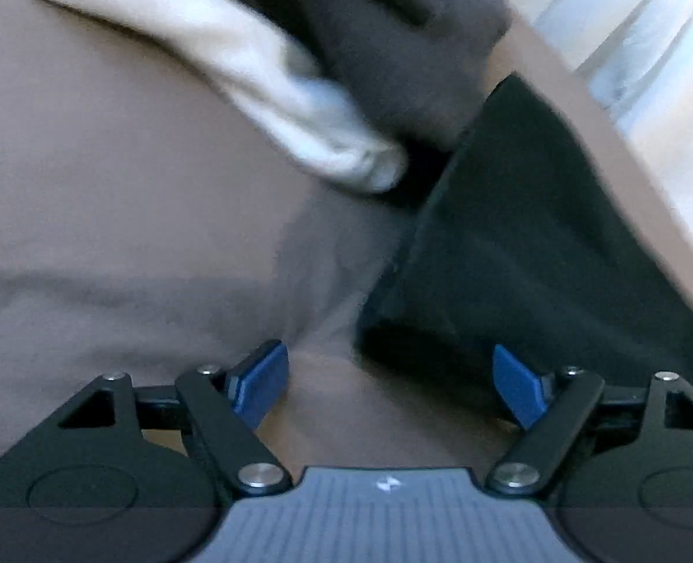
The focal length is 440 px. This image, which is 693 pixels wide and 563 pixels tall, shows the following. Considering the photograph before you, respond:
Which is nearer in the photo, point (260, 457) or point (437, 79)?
point (260, 457)

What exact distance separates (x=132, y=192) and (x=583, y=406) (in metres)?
0.14

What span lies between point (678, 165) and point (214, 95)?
0.93 m

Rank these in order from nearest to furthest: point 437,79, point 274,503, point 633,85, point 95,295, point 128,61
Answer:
point 274,503
point 95,295
point 128,61
point 437,79
point 633,85

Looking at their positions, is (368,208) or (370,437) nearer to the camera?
(370,437)

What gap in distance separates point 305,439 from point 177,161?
10.6 centimetres

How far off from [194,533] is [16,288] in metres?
0.10

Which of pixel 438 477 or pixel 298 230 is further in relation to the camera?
pixel 298 230

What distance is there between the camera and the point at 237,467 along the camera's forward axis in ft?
0.22

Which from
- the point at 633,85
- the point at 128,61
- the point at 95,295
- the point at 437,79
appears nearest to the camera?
the point at 95,295

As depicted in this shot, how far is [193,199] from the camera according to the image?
146mm

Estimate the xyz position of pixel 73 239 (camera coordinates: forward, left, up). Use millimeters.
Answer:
(116, 84, 12)

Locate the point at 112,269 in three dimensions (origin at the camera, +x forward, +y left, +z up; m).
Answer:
(0.121, 0.072, 0.003)

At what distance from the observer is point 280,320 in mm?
152

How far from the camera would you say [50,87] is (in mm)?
123

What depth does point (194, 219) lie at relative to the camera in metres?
0.14

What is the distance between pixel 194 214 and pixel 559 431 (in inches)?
5.01

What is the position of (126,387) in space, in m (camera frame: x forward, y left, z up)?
(0.090, 0.051, -0.025)

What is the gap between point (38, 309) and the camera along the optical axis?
0.338 feet

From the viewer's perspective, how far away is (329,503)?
0.06 metres

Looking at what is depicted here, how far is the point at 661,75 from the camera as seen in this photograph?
607 mm

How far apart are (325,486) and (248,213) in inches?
4.53

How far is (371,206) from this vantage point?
19.7 centimetres
